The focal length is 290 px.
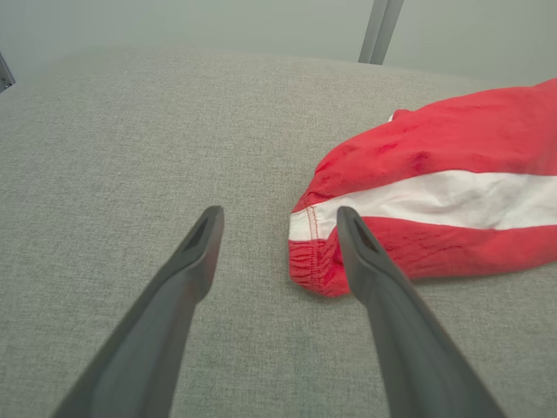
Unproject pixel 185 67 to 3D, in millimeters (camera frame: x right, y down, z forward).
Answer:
(-117, -177, 344)

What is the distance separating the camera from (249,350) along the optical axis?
6.01 inches

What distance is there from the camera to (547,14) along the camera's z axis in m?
0.630

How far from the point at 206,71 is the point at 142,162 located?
0.589ft

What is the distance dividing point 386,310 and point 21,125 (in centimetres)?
33.5

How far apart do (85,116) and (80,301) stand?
188 millimetres

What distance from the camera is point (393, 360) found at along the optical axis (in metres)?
0.064

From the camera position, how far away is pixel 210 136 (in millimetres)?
248

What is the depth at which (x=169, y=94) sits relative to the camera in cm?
29.3

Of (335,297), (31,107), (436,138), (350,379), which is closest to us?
(350,379)

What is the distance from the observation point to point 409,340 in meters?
0.062

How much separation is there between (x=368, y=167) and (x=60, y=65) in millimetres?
415

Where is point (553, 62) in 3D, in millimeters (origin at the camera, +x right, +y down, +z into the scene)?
(725, -384, 710)

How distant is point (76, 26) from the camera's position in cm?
65.2

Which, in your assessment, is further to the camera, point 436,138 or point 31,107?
point 31,107

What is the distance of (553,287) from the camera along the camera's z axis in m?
0.187

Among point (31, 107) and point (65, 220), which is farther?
point (31, 107)

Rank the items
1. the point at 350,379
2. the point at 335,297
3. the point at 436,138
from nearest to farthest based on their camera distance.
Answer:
the point at 350,379, the point at 335,297, the point at 436,138

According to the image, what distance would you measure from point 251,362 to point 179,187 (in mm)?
128

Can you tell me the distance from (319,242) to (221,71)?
279mm

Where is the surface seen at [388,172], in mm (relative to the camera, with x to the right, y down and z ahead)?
(65, -22, 168)

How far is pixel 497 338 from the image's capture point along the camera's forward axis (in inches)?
6.57

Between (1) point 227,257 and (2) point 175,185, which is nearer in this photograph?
(1) point 227,257
